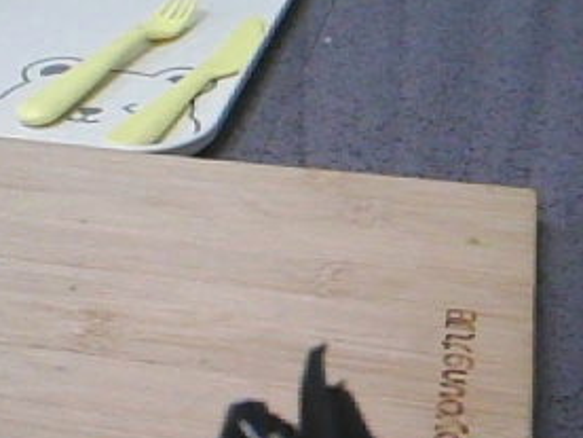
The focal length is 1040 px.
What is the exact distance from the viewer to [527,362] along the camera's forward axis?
328mm

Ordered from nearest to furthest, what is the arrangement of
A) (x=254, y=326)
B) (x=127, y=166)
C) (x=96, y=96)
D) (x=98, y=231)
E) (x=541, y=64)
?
1. (x=254, y=326)
2. (x=98, y=231)
3. (x=127, y=166)
4. (x=96, y=96)
5. (x=541, y=64)

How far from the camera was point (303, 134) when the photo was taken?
48.9 cm

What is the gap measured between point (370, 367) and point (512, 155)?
7.05 inches

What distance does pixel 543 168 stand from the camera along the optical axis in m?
0.46

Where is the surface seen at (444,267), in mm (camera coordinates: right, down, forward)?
(54, 17, 370)

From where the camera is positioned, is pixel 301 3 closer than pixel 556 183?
No

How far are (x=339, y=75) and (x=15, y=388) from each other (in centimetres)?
28.1

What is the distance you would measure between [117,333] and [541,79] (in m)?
0.29

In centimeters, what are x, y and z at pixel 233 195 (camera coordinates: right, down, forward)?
(-2.3, -0.9, 41.2)

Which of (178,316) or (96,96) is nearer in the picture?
(178,316)

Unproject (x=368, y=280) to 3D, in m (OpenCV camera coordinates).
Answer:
(0.027, 0.021, 0.365)

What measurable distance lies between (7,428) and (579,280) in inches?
8.39

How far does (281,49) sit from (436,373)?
29.0cm

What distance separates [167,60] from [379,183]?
0.595 feet

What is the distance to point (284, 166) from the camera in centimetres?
46.4

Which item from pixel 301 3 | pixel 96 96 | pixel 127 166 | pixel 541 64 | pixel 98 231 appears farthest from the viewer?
pixel 301 3

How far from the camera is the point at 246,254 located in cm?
37.8

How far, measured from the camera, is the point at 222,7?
615 mm

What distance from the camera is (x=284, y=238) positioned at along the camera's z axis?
0.39 m

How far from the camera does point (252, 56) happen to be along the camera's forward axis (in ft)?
1.74

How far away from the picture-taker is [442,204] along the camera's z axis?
0.40 m

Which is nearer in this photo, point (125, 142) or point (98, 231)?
point (98, 231)
